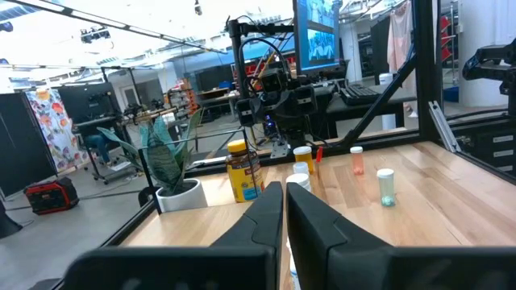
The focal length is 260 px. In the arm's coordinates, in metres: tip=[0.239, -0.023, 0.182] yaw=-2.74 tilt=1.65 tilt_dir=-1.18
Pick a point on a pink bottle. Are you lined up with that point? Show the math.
Pink bottle: at (357, 158)
Spot straight below the gripper: below the picture
Error right in the picture ≈ 0.153 m
Error up in the picture ≈ 0.391 m
Picture right, in the arm's axes = (cos(yaw), sin(yaw)) = (cos(-2.74), sin(-2.74)) = (-0.920, -0.391)
Picture up, in the arm's axes = (-sin(yaw), cos(yaw)) = (0.391, -0.920)
Move = error right × picture right + error up × picture up = 0.153 × (-0.920, -0.391) + 0.391 × (0.391, -0.920) = (0.012, -0.420) m
New position = tip + move = (0.239, -0.023) + (0.012, -0.420) = (0.251, -0.443) m
Distance to move = √(0.012² + (-0.420)²) = 0.420 m
Lined up (within 0.02 m)? 0.420 ≥ 0.02, so no
